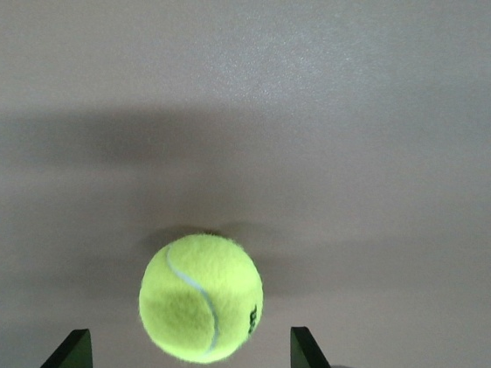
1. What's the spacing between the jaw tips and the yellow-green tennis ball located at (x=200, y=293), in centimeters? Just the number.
2.1
